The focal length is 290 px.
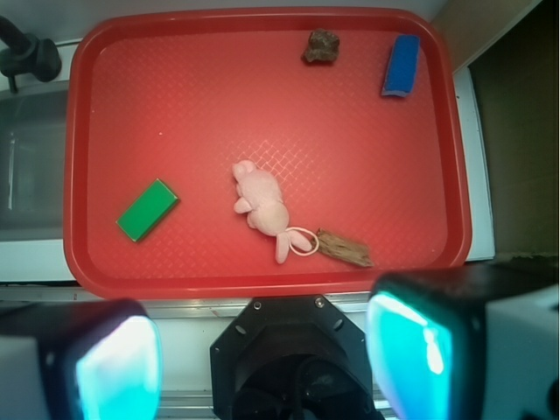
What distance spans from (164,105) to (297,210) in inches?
7.08

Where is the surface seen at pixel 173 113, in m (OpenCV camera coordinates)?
(-0.098, -0.107, 0.304)

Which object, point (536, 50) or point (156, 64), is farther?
point (156, 64)

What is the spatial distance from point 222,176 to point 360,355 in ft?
0.724

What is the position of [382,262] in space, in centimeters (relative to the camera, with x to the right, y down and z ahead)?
(12.0, 5.0, 29.3)

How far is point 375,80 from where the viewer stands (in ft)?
1.015

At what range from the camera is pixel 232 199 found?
29.7 cm

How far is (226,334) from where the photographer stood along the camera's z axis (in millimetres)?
274

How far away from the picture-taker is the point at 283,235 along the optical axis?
0.907 ft

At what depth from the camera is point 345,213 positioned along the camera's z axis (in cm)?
29.7

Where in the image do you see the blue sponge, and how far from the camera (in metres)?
(402, 66), 0.296 metres

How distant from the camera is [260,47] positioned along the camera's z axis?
31.1cm

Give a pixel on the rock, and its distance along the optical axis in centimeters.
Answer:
(321, 45), 29.9 centimeters

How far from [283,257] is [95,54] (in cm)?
30.5

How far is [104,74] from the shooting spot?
12.07 inches

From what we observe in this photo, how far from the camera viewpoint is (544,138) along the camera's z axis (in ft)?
0.754

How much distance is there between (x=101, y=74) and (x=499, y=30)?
0.396 metres
